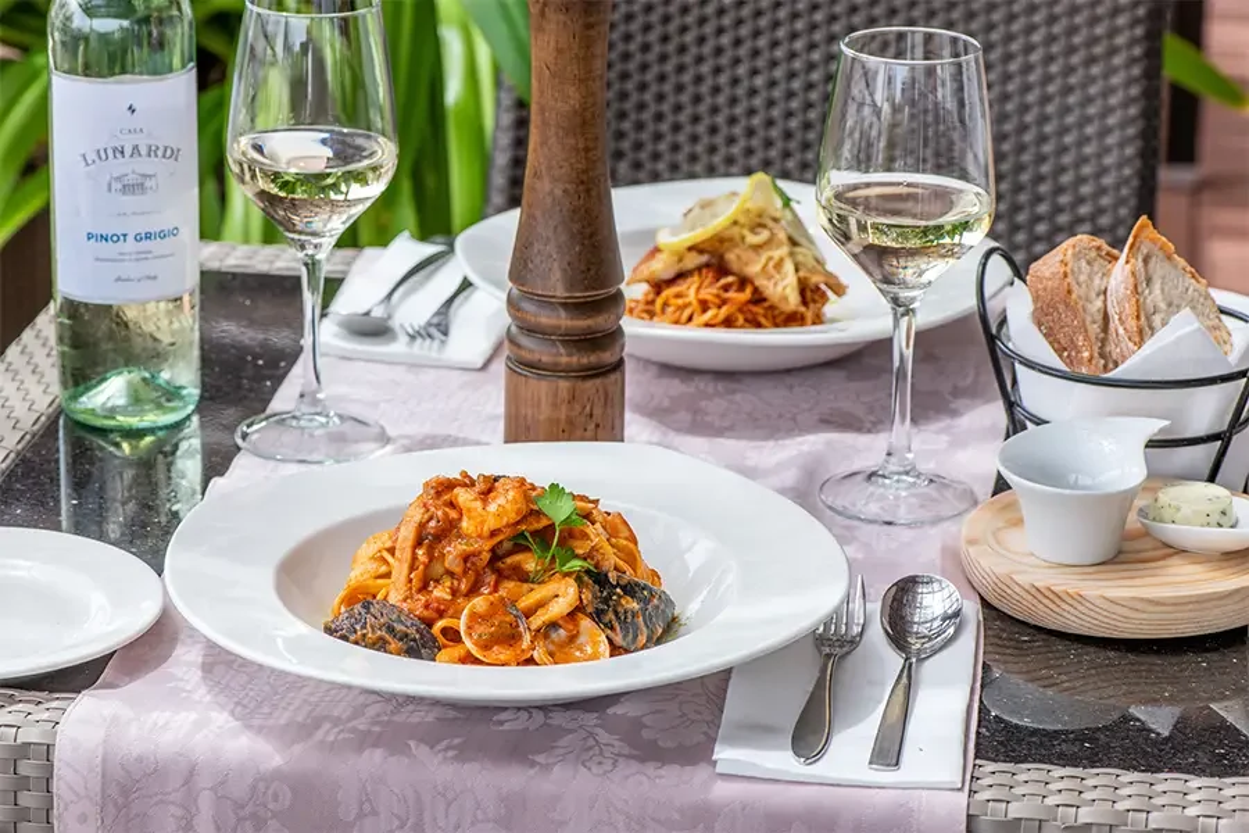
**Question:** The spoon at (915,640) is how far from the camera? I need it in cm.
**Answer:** 117

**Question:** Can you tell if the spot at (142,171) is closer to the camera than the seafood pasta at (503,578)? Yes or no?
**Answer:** no

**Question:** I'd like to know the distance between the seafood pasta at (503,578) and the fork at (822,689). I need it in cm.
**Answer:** 14

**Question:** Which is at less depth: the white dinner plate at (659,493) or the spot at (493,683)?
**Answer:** spot at (493,683)

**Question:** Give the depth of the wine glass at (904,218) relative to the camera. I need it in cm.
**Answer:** 127

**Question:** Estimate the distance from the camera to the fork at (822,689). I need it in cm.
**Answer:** 112

